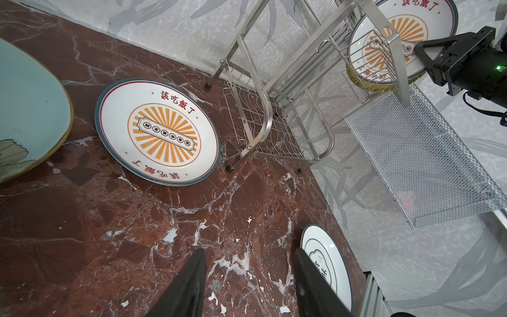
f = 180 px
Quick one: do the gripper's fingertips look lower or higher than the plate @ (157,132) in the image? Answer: The gripper's fingertips are lower in the image.
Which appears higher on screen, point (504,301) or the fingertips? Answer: The fingertips are higher in the picture.
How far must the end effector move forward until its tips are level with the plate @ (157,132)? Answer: Roughly 23.6 centimetres.
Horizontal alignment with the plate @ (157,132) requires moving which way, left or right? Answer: Hmm, left.
